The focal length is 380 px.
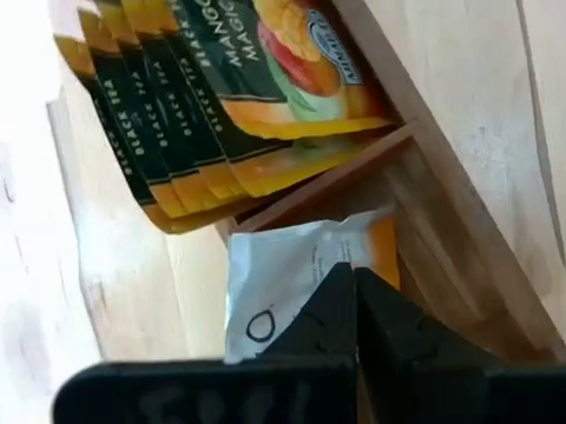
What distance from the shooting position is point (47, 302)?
228mm

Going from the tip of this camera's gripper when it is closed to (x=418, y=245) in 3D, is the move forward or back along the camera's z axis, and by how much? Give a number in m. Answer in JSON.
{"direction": "forward", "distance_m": 0.048}

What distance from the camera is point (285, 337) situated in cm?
6.5

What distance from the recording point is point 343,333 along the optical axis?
0.217ft

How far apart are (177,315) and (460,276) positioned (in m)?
0.138

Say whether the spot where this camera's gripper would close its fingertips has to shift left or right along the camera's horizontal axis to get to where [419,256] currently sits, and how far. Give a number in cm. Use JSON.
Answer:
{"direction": "right", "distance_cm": 3.6}

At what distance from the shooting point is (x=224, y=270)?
0.190 m

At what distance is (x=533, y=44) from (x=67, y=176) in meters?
0.232

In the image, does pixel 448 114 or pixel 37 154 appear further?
pixel 37 154

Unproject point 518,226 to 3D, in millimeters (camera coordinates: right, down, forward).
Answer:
(95, 6, 145)

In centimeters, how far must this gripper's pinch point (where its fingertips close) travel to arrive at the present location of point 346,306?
3.2

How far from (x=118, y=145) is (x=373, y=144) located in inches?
2.95

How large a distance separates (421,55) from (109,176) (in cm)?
16.5

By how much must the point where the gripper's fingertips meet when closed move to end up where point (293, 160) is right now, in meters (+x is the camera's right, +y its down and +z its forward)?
(-0.018, -0.036, 0.009)

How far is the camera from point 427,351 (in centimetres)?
5.9

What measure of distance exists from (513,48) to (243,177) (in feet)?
0.396

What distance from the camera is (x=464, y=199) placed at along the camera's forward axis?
113mm

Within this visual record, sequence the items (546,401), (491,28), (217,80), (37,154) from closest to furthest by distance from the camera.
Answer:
1. (546,401)
2. (217,80)
3. (491,28)
4. (37,154)

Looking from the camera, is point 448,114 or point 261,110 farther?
point 448,114

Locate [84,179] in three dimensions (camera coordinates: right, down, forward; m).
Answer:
(-0.105, -0.017, 0.215)

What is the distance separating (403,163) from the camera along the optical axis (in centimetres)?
15.5

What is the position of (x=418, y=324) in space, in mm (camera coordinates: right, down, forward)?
(25, 21, 68)

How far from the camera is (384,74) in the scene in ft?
0.382

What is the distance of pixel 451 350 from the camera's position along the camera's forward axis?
59 millimetres

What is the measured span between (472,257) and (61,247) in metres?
0.212

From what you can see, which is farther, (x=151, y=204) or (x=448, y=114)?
(x=448, y=114)

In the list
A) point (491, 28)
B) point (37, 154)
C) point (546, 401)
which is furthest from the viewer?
point (37, 154)
